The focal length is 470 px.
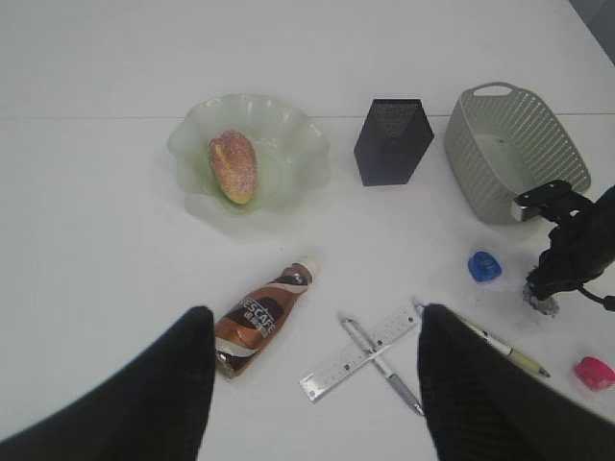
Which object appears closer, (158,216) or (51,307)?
(51,307)

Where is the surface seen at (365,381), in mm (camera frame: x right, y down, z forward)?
(66, 194, 552)

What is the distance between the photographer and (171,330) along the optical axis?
0.103 meters

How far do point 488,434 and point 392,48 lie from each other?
2.939ft

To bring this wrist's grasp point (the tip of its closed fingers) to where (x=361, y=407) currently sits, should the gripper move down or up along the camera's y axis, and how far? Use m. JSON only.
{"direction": "down", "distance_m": 0.185}

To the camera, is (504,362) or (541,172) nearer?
(504,362)

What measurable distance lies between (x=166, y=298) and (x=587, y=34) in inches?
40.46

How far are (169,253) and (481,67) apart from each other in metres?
0.678

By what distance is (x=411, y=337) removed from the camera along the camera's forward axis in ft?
1.937

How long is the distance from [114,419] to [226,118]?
2.116 ft

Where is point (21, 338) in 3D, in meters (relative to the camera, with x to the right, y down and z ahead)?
(-0.310, 0.133, 0.516)

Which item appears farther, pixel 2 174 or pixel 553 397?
pixel 2 174

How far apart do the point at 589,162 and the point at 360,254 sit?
467mm

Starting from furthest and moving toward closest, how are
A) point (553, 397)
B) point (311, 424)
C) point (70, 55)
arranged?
point (70, 55), point (311, 424), point (553, 397)

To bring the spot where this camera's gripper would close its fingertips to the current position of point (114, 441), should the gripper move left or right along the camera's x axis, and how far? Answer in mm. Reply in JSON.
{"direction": "left", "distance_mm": 29}

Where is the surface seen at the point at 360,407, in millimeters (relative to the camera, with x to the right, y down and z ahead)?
(59, 217, 535)

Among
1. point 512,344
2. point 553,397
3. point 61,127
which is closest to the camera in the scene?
point 553,397

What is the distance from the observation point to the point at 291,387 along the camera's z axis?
535 millimetres

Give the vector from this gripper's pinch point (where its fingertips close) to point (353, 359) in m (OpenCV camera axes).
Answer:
(0.050, 0.139, 0.440)

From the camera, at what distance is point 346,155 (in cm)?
73.4

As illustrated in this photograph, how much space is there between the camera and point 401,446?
52.1 cm

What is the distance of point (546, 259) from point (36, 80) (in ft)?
2.444

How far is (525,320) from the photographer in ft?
2.070

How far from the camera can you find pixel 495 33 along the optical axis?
3.202 ft

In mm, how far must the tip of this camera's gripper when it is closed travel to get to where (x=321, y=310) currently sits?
477

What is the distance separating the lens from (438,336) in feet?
0.334

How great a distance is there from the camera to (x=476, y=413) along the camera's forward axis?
84mm
